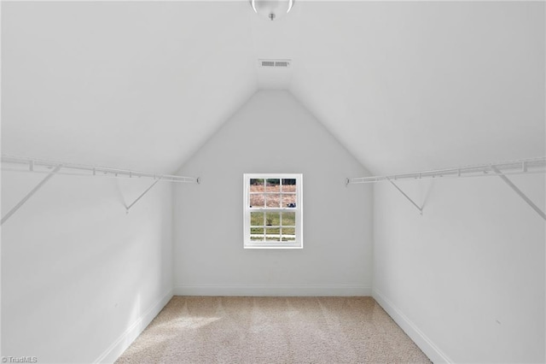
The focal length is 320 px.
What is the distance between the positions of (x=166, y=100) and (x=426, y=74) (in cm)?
172

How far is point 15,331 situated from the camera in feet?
5.60

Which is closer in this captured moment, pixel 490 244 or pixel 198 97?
pixel 490 244

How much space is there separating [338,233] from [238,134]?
6.26 feet

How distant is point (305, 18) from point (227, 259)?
126 inches

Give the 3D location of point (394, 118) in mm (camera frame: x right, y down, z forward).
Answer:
(905, -473, 2363)

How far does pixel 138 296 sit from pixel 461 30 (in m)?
3.35

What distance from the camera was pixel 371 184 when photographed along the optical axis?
4.33 metres

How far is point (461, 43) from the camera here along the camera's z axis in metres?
1.36

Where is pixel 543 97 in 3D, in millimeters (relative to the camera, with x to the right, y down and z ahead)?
(1076, -334, 1261)

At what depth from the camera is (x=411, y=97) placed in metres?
1.98

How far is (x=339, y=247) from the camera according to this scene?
4.32 metres

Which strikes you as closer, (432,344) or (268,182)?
(432,344)

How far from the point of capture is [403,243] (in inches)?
131

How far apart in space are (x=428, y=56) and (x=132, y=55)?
1501 millimetres

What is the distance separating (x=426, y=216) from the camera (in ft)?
9.30

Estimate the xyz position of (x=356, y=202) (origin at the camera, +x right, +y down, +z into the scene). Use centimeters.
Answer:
(113, 27, 432)

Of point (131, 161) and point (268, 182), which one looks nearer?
point (131, 161)

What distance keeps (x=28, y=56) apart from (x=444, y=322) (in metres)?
3.08

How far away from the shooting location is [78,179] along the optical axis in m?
2.23

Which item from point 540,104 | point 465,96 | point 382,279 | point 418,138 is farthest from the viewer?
point 382,279

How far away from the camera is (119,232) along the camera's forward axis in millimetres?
2824

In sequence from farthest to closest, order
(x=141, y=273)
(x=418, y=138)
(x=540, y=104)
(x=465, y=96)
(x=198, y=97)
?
(x=141, y=273) → (x=198, y=97) → (x=418, y=138) → (x=465, y=96) → (x=540, y=104)
